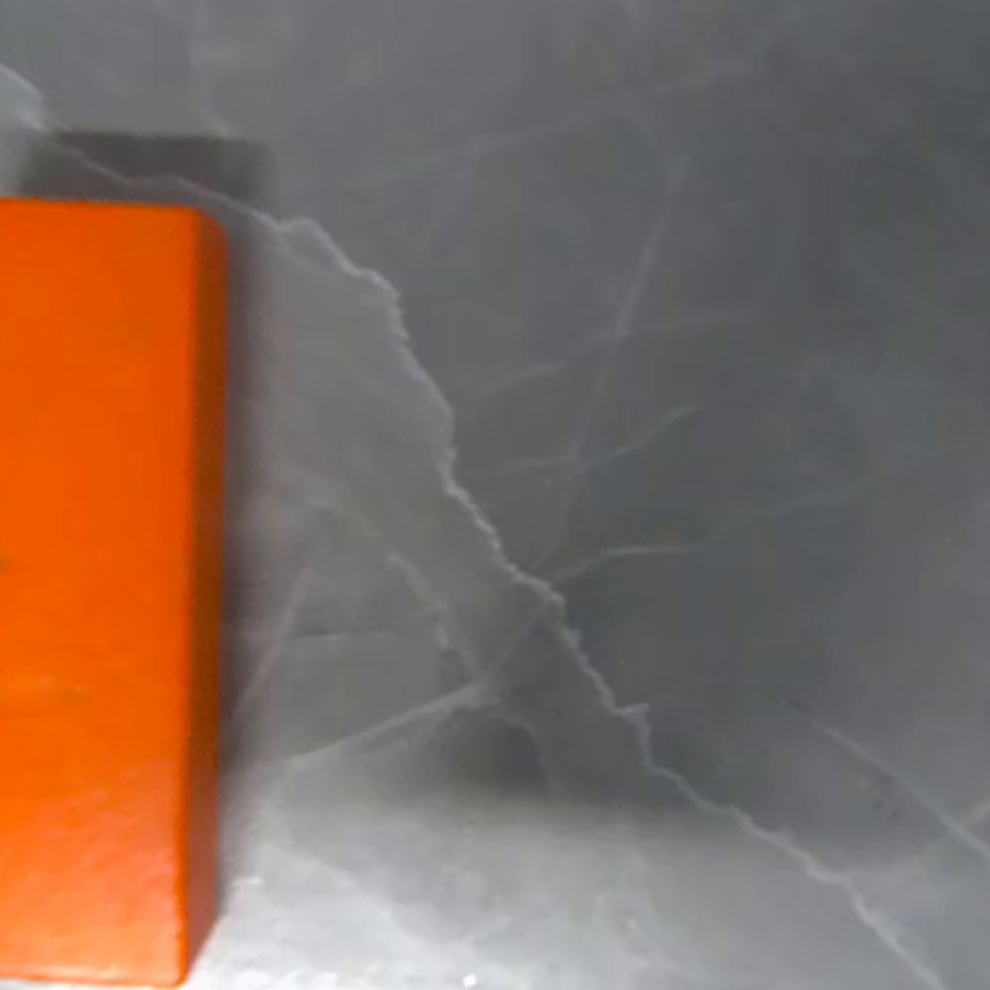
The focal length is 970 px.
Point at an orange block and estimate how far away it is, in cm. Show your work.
Pixel: (82, 284)
Edges: (89, 205), (89, 982)
Apparent size = 982 − 205 = 777 px
Real size ≈ 8.9 cm
Distance = focal length × real size / apparent size = 970 × 8.9 / 777 = 11.1 cm
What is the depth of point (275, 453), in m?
0.129
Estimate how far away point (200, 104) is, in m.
0.125
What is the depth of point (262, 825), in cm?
13.4
